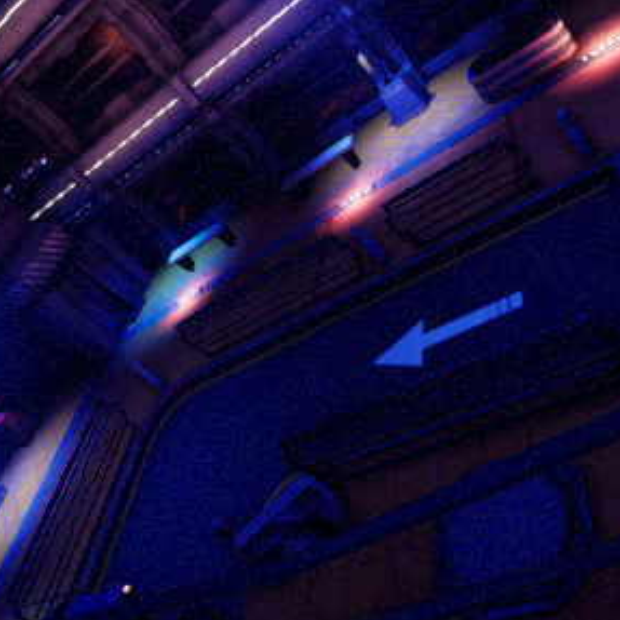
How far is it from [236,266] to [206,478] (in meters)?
7.33

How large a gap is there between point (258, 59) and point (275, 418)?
1024 centimetres

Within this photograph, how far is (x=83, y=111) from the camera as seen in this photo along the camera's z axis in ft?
70.8

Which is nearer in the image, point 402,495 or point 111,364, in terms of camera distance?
point 402,495

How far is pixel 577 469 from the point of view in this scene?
841cm

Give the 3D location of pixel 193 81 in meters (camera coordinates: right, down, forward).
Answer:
(-3.35, -6.57, 19.06)

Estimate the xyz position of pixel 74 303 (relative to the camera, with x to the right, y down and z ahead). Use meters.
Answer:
(-7.39, -0.28, 21.30)

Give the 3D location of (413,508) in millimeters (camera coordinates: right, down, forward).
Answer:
(163, 313, 1148)

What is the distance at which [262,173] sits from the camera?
21.7 metres

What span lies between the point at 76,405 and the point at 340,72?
12.7 metres

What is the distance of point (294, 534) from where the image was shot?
10.2 m

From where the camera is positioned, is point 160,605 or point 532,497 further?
point 532,497

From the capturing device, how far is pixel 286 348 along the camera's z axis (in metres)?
15.2

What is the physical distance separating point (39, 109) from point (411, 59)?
1169 centimetres

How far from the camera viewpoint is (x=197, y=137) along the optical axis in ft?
70.2

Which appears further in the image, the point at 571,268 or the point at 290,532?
the point at 571,268

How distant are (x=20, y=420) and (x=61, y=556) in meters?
8.35

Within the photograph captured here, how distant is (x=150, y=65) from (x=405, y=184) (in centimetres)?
890

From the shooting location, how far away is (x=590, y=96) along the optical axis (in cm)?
1340

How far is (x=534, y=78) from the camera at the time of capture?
15.2m

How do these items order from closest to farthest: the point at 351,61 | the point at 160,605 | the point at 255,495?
1. the point at 160,605
2. the point at 255,495
3. the point at 351,61

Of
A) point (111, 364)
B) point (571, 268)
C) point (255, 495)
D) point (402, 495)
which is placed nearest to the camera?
point (402, 495)

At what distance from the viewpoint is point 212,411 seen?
1557cm
